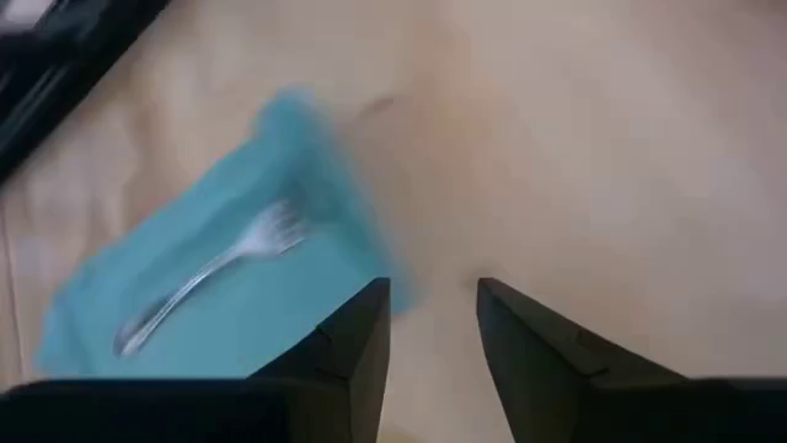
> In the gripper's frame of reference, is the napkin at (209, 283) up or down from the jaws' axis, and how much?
Shift 50 mm down.
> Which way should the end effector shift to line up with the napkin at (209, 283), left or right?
left
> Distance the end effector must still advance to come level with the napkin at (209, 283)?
About 95 mm, forward only.
